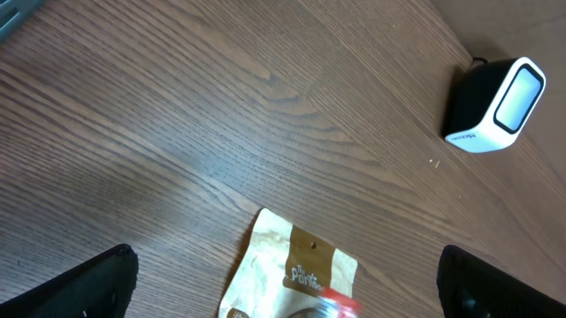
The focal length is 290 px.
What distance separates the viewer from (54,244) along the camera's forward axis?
8.40 inches

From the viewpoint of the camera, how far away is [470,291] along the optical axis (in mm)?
75

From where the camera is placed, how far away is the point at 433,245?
16.84 inches

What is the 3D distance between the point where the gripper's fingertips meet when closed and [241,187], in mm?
192

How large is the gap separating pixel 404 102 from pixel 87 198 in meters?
0.38

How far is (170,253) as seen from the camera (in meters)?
0.25

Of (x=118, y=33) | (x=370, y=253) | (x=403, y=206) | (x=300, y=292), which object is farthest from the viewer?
(x=403, y=206)

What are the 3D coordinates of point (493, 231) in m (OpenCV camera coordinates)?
(0.376, 0.130, 0.510)

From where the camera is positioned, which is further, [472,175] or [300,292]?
[472,175]

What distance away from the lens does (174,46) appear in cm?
25.2

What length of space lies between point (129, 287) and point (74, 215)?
17.8 cm

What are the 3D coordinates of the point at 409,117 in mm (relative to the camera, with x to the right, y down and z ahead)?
(173, -59, 397)

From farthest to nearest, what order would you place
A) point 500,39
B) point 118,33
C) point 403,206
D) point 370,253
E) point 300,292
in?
point 500,39 → point 403,206 → point 370,253 → point 300,292 → point 118,33

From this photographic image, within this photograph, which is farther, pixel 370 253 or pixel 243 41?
pixel 370 253

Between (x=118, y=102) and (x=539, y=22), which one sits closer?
(x=118, y=102)

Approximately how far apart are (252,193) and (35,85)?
0.628 feet

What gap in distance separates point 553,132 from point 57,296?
0.72 m

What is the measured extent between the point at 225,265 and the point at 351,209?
0.534 feet

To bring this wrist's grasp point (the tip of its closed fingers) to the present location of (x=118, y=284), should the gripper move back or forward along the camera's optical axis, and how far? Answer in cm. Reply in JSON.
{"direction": "back", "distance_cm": 1.7}

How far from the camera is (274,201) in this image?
300mm

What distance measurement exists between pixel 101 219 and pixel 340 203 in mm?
243

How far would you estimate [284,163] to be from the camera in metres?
0.30

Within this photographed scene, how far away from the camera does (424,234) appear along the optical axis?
417mm

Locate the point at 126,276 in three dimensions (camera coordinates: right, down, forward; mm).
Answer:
(-46, 34, 82)

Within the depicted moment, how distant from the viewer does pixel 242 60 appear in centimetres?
28.2

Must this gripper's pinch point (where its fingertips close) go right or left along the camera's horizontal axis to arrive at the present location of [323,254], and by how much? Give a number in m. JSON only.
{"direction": "right", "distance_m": 0.044}

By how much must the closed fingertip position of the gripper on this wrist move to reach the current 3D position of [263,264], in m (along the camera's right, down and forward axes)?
(-0.020, 0.068, 0.182)
